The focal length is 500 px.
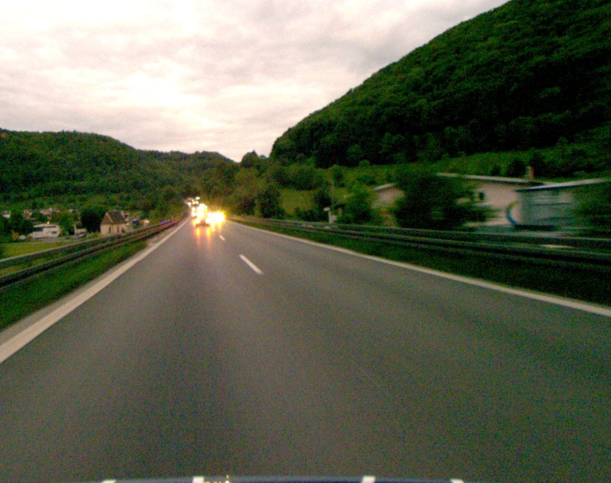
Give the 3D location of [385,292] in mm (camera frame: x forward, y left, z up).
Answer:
(11137, -1540, -1064)

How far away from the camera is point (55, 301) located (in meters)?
9.52

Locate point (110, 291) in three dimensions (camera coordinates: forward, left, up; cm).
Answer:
(1119, 460, -121)

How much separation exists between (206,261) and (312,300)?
9.70 m

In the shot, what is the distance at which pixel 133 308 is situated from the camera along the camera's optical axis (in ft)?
29.8

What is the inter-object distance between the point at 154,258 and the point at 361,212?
47.6 ft

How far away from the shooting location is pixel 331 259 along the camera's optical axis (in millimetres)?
18596

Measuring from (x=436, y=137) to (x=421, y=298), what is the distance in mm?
15367

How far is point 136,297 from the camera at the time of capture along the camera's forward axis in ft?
34.0

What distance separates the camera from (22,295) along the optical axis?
9.50 meters

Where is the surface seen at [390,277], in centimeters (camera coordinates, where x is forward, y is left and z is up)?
(1358, -199, -91)

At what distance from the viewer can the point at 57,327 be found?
7.54 meters

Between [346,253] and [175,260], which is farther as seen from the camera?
[346,253]

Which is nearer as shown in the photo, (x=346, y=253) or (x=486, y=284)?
(x=486, y=284)

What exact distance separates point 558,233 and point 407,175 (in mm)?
17933

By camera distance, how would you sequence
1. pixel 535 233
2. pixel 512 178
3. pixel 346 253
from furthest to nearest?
pixel 512 178, pixel 535 233, pixel 346 253

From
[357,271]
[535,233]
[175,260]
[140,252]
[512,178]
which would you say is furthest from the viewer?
[512,178]

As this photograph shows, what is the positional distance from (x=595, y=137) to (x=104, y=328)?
553 inches

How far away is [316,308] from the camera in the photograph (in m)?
9.35

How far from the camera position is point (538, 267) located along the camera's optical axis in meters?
10.8

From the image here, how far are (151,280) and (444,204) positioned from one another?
1455 cm

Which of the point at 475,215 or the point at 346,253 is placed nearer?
the point at 346,253

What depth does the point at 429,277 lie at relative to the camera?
13637mm
